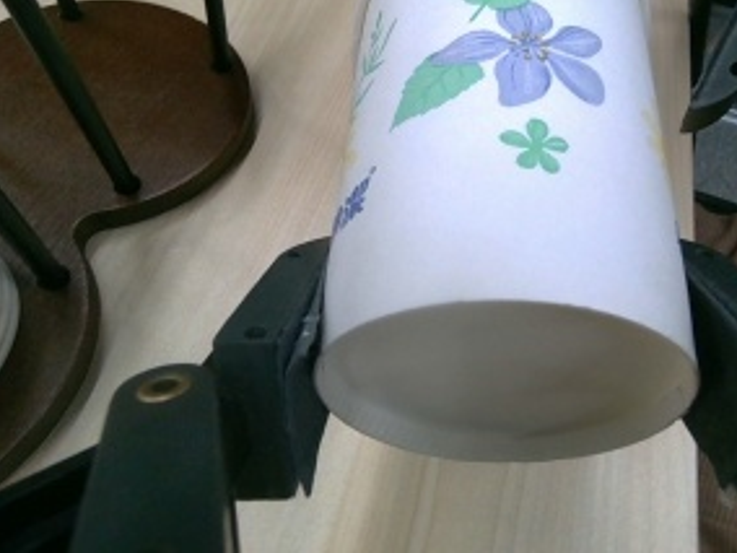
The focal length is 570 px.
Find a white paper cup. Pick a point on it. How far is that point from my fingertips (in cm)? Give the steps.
Where the fingertips would meet: pixel (489, 279), depth: about 11.4 cm
White paper cup: pixel (507, 333), depth: about 6.2 cm
Forward = object depth - fingertip depth = 6.2 - 11.4 = -5.2 cm
Right of the fingertips: about -0.2 cm
Down from the fingertips: about 0.3 cm
Total distance = sqrt(forward^2 + right^2 + down^2) = sqrt((-5.2)^2 + (-0.2)^2 + 0.3^2) = 5.2 cm
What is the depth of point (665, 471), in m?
0.178
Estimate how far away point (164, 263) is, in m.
0.188
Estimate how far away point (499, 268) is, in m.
0.058
